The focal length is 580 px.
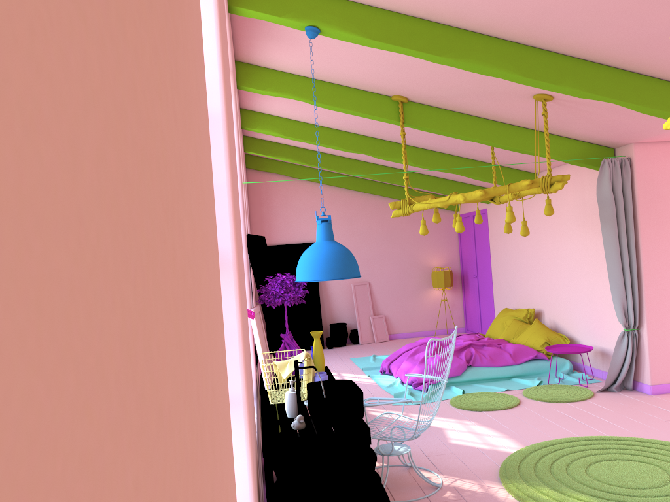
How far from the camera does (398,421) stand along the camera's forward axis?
6.43m

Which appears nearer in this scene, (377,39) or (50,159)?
(50,159)

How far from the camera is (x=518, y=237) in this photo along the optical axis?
32.2ft

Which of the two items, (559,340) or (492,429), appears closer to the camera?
(492,429)

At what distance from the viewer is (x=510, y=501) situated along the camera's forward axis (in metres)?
4.22

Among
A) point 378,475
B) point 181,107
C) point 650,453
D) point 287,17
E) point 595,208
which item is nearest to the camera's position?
point 181,107

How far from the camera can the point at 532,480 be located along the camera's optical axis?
174 inches

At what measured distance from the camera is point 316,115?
26.4 ft

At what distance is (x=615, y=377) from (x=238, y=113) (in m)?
5.45

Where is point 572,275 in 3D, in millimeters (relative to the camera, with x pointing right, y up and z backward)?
(3365, -252, -8209)

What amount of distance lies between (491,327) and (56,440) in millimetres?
9934

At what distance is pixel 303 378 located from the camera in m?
4.77

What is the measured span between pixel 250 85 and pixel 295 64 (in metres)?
0.59

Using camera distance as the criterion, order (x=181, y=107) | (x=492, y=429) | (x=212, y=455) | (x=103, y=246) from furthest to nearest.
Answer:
(x=492, y=429)
(x=212, y=455)
(x=181, y=107)
(x=103, y=246)

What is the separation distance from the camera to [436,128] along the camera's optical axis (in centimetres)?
675

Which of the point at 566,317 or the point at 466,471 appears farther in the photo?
the point at 566,317

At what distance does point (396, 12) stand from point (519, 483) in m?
3.77

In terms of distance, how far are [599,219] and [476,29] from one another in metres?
3.88

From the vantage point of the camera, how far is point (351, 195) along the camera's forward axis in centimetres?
1238

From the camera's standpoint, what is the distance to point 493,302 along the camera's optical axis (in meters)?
11.1

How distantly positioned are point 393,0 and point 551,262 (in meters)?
5.56

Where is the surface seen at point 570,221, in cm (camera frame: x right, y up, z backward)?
(331, 51, -817)

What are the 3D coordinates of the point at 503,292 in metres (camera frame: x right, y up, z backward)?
(3.07, -0.64, -10.58)
